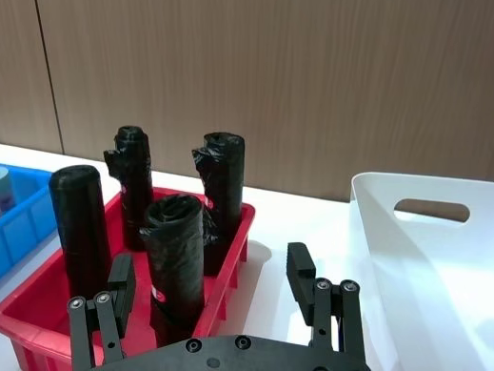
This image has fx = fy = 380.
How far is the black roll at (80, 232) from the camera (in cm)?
34.7
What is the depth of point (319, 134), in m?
0.56
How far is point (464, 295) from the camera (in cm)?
40.8
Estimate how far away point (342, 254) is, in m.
0.48
